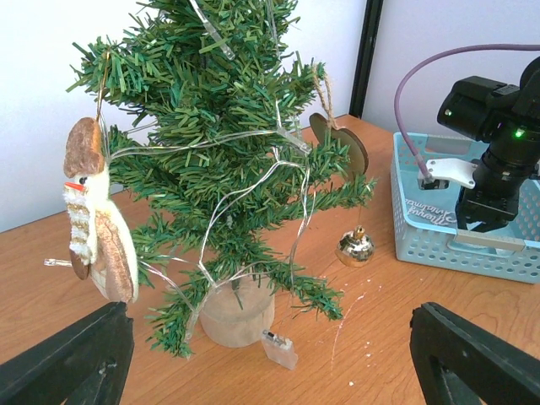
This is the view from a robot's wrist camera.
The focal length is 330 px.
Query: delta depth the point at <475, 54> vs the point at <249, 296>? Use cm. Roughly is fine. Spell it out.
Result: Thirty-one centimetres
Query: How far is the point at <387, 111> from me, looking through this camera? Use cm. Roughly is fine. Spell it out.
Result: Ninety-three centimetres
Query: Which is nearer to the camera, would you say: the point at <334, 58> or the point at <90, 239>?
Result: The point at <90, 239>
Query: Report the depth value at the point at <186, 127>. Use cm. Roughly is fine. Spell it out.
Result: Nineteen centimetres
Query: How far does the camera sit from the point at <282, 156>? Use cm. Roughly is fine. Spell it out.
Result: Twenty-eight centimetres
Query: Measure the straight-line distance from the point at <387, 111> to the point at <186, 127>. Use cm. Roughly is fine. Spell it out.
Result: Eighty-six centimetres
Query: how far apart the point at <475, 54> and the point at <90, 239>
Use cm. Roughly is fine. Spell it out.
Result: Eighty-two centimetres
